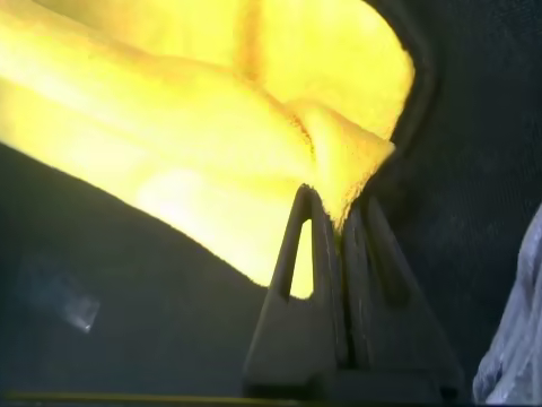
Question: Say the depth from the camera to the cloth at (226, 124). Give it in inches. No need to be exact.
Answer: 6 in

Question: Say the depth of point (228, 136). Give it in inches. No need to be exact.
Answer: 6 in

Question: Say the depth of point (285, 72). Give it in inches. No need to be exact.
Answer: 7 in

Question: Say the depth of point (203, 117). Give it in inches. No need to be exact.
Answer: 6 in

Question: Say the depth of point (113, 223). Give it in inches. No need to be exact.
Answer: 9 in

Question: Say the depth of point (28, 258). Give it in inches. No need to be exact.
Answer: 10 in

